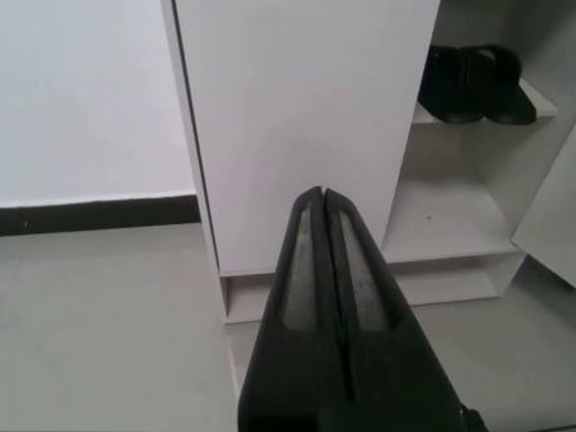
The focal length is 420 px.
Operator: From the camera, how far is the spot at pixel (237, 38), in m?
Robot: 0.33 m
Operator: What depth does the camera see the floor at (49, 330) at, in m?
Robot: 0.60 m
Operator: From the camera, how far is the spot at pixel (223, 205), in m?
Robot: 0.45 m
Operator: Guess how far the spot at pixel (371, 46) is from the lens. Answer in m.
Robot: 0.35 m
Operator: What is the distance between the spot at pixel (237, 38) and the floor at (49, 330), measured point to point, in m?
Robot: 0.51 m
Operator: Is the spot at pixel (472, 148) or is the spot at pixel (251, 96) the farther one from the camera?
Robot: the spot at pixel (472, 148)
